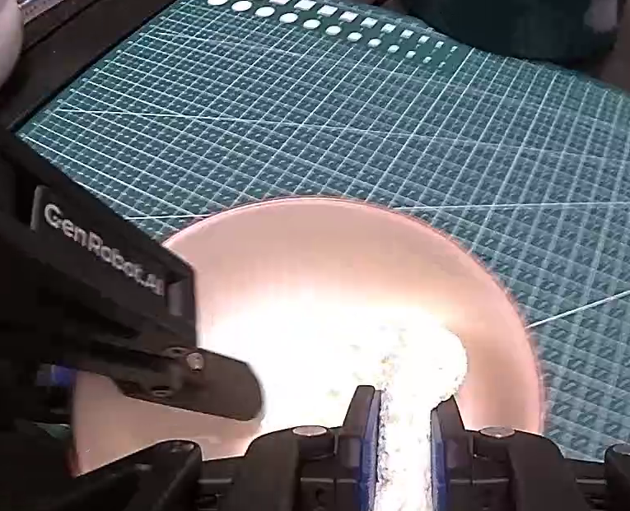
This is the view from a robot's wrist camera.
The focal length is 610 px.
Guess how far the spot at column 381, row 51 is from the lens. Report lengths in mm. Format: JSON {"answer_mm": 326}
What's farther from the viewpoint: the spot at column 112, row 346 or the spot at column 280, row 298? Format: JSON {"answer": "spot at column 280, row 298"}
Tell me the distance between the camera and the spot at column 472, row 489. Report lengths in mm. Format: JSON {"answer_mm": 85}
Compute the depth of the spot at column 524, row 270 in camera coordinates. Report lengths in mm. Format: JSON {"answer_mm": 232}
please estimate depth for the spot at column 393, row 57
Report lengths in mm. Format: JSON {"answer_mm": 323}
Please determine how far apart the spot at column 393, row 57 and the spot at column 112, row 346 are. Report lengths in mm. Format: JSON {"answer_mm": 255}
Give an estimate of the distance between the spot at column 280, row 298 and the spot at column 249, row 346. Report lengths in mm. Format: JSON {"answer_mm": 16}
